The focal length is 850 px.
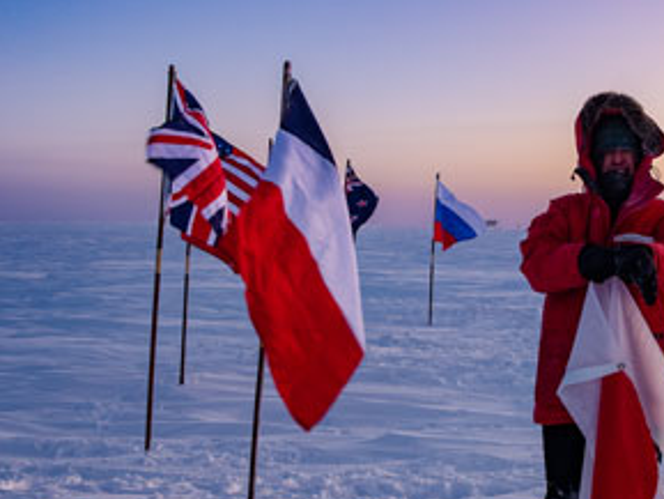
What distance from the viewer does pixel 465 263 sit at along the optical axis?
4237 cm

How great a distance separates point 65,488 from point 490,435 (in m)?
3.73

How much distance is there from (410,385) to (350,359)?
6276 millimetres

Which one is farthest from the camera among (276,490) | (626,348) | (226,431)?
(226,431)

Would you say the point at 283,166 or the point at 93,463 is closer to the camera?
the point at 283,166

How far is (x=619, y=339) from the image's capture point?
10.8 ft

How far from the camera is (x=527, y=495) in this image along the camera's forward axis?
6.06m

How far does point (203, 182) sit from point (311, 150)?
1501 millimetres

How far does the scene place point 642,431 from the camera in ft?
10.7

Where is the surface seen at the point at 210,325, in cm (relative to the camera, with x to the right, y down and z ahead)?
(-219, 143, 1668)

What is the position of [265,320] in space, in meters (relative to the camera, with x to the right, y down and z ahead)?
(-0.32, 0.37, 4.51)

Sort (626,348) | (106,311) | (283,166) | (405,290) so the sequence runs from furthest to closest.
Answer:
1. (405,290)
2. (106,311)
3. (283,166)
4. (626,348)

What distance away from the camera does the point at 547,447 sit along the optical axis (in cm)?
357

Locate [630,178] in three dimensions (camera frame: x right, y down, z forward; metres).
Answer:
(1.28, -0.30, 3.47)

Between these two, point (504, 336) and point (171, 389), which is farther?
point (504, 336)

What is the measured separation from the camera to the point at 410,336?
48.6 ft

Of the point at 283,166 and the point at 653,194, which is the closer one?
the point at 653,194

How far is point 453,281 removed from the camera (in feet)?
94.5

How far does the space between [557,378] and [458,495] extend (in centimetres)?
289

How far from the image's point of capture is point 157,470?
6.74 metres

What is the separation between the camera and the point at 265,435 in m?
7.99

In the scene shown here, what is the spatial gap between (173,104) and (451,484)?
348cm

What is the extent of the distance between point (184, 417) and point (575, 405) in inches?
237
